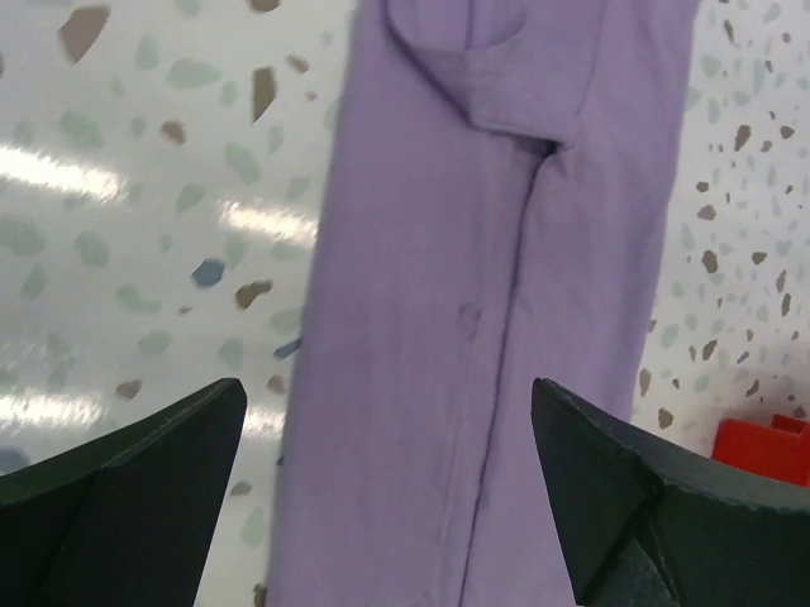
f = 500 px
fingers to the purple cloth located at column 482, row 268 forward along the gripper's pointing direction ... 13.3 cm.
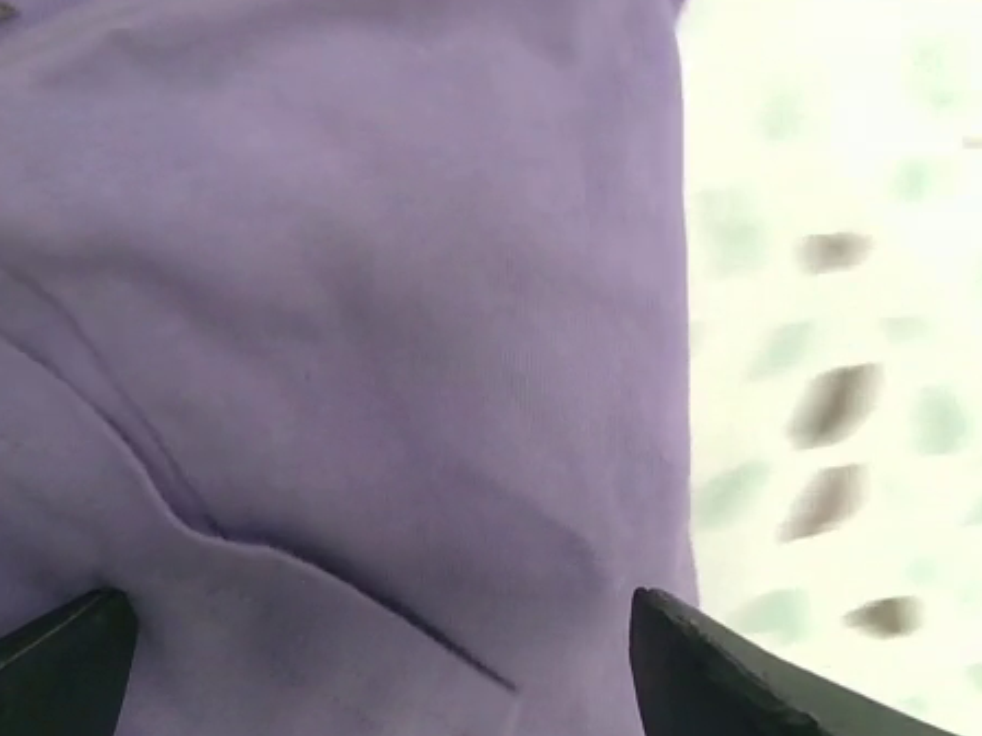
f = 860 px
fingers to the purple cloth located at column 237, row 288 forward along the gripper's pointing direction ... 3.2 cm.
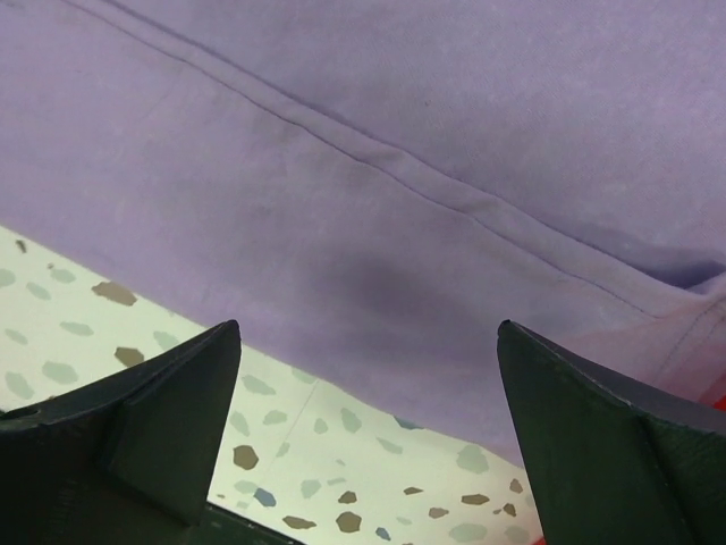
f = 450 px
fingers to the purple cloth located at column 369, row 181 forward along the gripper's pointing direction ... 4.9 cm.
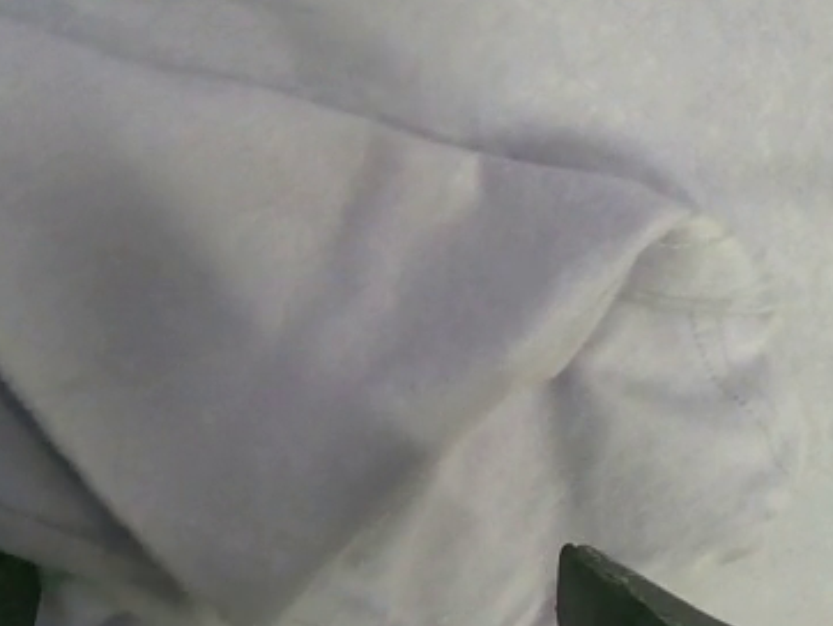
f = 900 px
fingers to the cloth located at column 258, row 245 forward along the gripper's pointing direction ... 4.1 cm.
